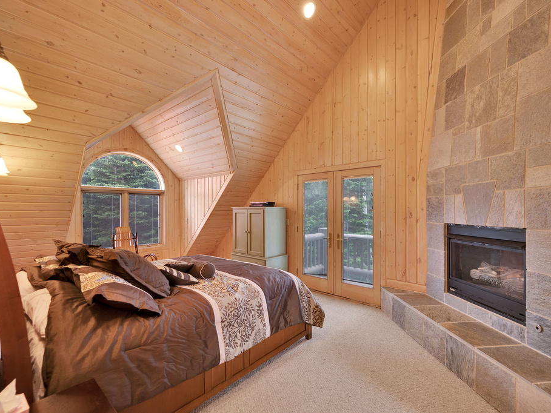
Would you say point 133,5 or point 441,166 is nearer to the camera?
point 133,5

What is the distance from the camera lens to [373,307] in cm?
350

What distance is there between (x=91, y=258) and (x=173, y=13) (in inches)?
85.0

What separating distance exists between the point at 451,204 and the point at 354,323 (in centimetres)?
164

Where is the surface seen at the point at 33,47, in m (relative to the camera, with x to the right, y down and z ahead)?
(-1.86, -1.22, 2.13)

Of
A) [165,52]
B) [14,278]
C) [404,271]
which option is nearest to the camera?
[14,278]

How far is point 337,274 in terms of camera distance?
389 centimetres

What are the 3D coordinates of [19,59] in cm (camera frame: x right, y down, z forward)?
(-198, -114, 215)

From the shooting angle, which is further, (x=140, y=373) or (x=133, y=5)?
(x=133, y=5)

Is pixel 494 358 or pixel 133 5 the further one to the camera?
pixel 133 5

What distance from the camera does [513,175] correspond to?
6.52 feet

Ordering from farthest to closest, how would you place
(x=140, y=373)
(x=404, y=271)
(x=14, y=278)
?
1. (x=404, y=271)
2. (x=140, y=373)
3. (x=14, y=278)

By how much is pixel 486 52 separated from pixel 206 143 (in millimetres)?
3524

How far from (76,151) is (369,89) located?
3619 millimetres

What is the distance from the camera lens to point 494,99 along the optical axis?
217cm

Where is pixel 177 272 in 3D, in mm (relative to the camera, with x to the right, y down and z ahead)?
(-770, 527, 2162)

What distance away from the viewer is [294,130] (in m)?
4.48

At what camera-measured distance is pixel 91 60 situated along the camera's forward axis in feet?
7.84

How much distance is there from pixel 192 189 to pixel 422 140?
4.09 m

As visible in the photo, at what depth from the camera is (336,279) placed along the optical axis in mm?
3914

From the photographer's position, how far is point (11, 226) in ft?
10.9

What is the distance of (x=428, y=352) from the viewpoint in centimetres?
238

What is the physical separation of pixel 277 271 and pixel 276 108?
98.6 inches
